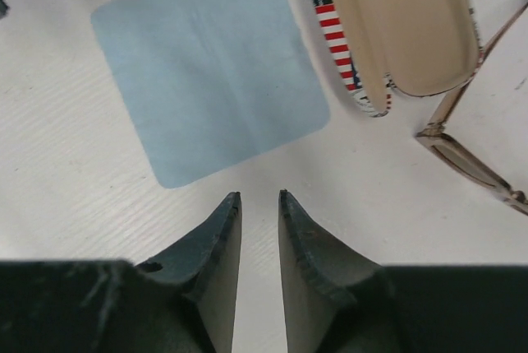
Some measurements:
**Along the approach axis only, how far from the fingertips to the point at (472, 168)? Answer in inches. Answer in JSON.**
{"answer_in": 2.5}

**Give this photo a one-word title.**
Cloth

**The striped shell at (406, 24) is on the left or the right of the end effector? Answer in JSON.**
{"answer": "right"}

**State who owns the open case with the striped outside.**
Can't tell from the photo

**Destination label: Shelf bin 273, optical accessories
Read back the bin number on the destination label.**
Bin 273

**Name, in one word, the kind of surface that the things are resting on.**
Table

